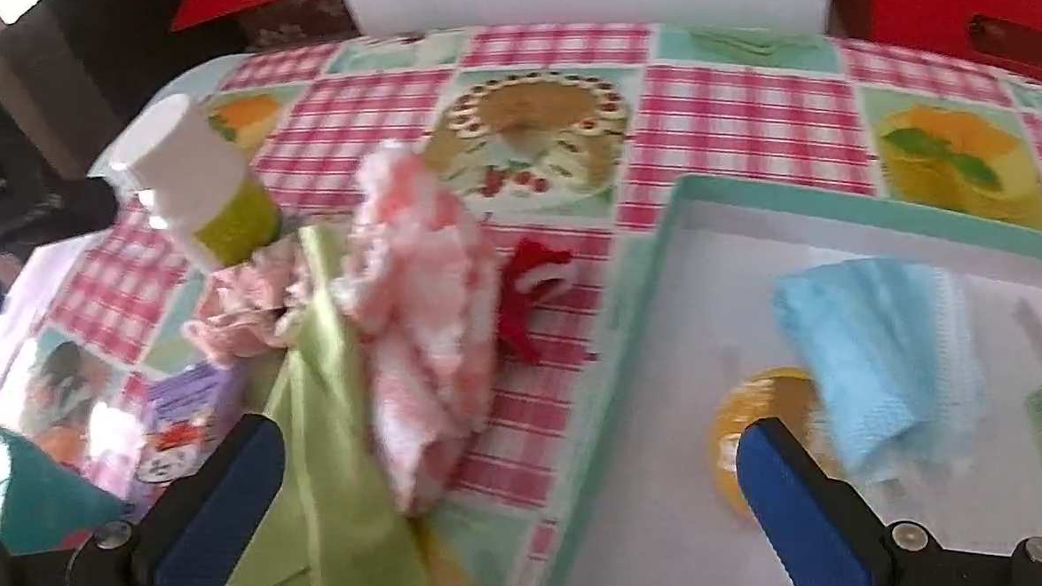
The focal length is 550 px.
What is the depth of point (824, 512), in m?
0.069
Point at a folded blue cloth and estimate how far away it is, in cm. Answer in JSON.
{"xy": [879, 361], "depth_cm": 13.3}
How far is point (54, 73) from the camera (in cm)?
54.5
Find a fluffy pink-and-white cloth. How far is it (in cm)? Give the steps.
Location: (426, 308)
Opposite edges: (360, 339), (498, 303)
Size in the image = sqrt((498 - 360)**2 + (339 - 303)**2) = 143 px
True size ~ 4.8 cm
Distance from the camera = focal length * true size / size in the image = 550 * 4.8 / 143 = 18.5 cm
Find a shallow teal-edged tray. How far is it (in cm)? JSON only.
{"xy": [674, 201], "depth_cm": 20.1}
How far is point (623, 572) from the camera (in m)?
0.146
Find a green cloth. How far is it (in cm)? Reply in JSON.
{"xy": [319, 521], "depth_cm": 14.7}
